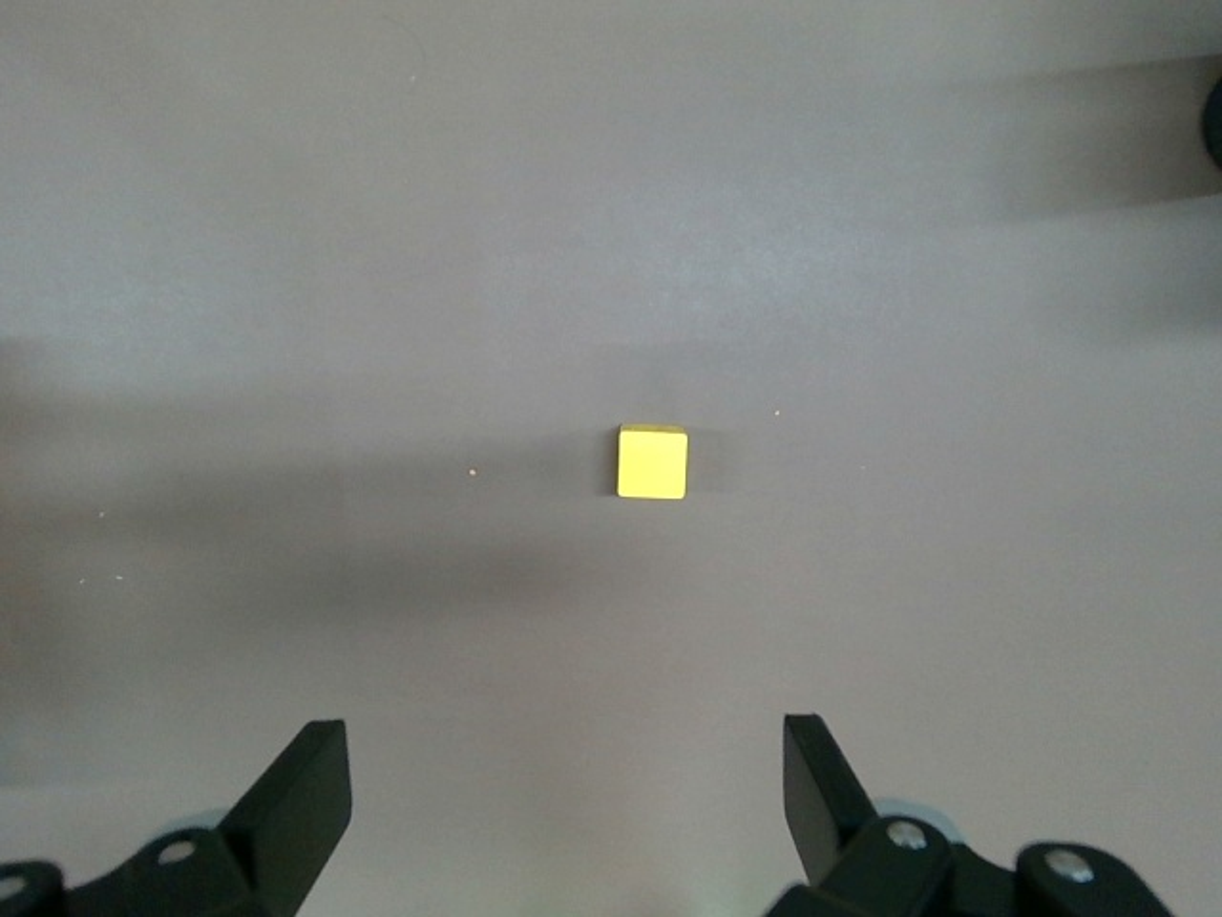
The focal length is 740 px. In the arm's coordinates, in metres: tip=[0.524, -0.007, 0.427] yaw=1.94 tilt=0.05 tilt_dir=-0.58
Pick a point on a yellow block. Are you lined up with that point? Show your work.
Yellow block: pixel (652, 453)
Spot straight below the gripper: (618, 465)
Gap right in the picture ≈ 0.025 m
Gap up in the picture ≈ 0.009 m
Picture right, in the arm's axes = (cos(yaw), sin(yaw)) = (cos(1.94), sin(1.94)) = (-0.361, 0.933)
Picture up, in the arm's axes = (-sin(yaw), cos(yaw)) = (-0.933, -0.361)
Move = gap right * picture right + gap up * picture up = 0.025 * (-0.361, 0.933) + 0.009 * (-0.933, -0.361) = (-0.017, 0.020) m
Goal = tip + move = (0.524, -0.007) + (-0.017, 0.020) = (0.507, 0.013) m
Length of the move = sqrt((-0.017)^2 + 0.020^2) = 0.026 m
Lined up (within 0.02 m)? 0.026 >= 0.02, so no
